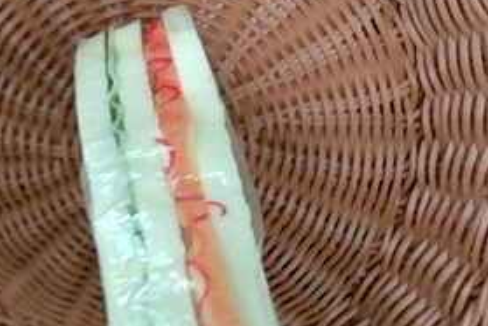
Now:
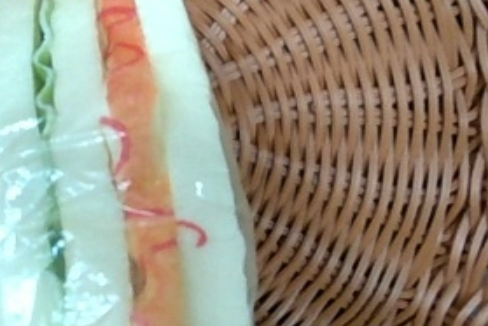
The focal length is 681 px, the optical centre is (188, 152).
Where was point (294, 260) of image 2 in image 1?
[292, 222]
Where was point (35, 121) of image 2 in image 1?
[114, 140]
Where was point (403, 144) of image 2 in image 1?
[366, 137]
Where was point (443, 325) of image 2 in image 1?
[401, 265]
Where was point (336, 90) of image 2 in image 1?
[315, 101]
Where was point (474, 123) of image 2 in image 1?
[418, 119]
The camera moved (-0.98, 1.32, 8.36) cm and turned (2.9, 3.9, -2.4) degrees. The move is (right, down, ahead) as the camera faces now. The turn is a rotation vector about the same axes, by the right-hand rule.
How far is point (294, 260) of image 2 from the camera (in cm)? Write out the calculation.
Same point in image 1: (292, 222)
Lens distortion: small
Without the rotation = (292, 222) rotated by (-2.9, -3.9, 2.4) degrees = (242, 260)
Parallax in x = 242 − 294 = -52 px
Pixels from centre = 242 − 188 = 54 px
Depth = (focal length × move right − pixels from centre × move ahead) ÷ parallax = (681 × (-0.98) − 54 × 8.36) ÷ (-52) = (-667.38 − 451.44) ÷ (-52) = -1118.82 ÷ (-52) = 21.5 cm
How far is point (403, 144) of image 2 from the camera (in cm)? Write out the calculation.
Same point in image 1: (366, 137)
Lens distortion: small
Without the rotation = (366, 137) rotated by (-2.9, -3.9, 2.4) degrees = (317, 178)
Parallax in x = 317 − 403 = -86 px
Pixels from centre = 317 − 188 = 129 px
Depth = (focal length × move right − pixels from centre × move ahead) ÷ parallax = (681 × (-0.98) − 129 × 8.36) ÷ (-86) = (-667.38 − 1078.44) ÷ (-86) = -1745.82 ÷ (-86) = 20.3 cm
